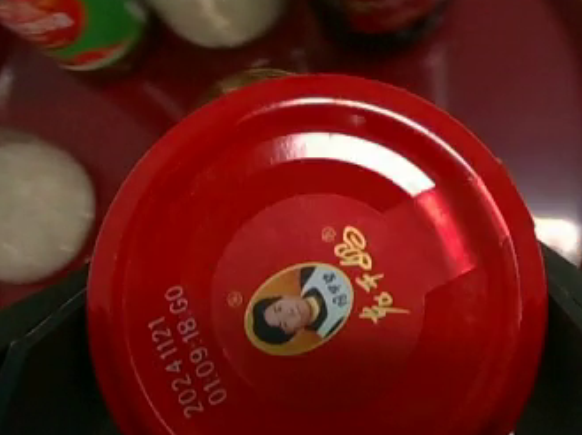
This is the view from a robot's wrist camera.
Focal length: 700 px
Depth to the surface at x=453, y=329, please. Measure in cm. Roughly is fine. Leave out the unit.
9
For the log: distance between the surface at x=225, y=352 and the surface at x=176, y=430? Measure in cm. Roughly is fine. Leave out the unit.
1
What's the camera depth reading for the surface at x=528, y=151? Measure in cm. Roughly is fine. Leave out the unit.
28
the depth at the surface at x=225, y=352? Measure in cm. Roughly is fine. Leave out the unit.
9
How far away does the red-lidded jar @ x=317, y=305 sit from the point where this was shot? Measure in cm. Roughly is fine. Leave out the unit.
9
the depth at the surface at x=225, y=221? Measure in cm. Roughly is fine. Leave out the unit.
10
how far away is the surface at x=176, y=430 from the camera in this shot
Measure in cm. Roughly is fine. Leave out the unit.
9
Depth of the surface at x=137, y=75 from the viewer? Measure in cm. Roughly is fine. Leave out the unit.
32
